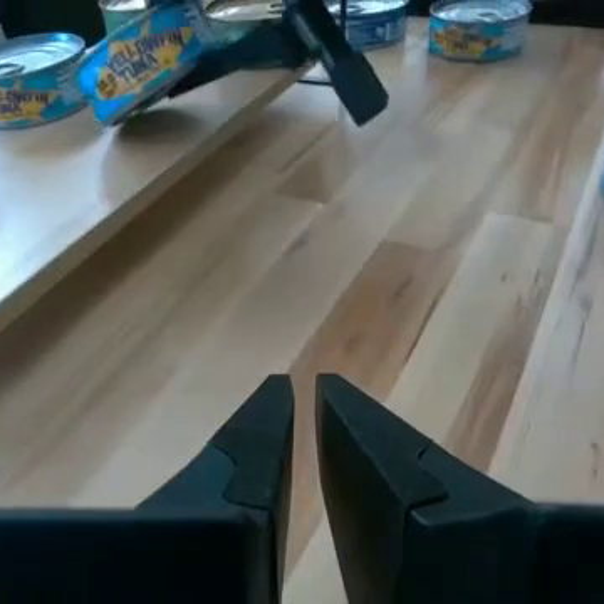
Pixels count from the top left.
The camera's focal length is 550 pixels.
Along the gripper's pointing direction, the teal tin at (148, 52) lies ahead of the fingertips by 21 cm.
Measured against the claw, the teal tin at (148, 52) lies left.
For the arm to point straight at the teal tin at (148, 52), its up/down shift in the gripper's own frame is 8 cm up.
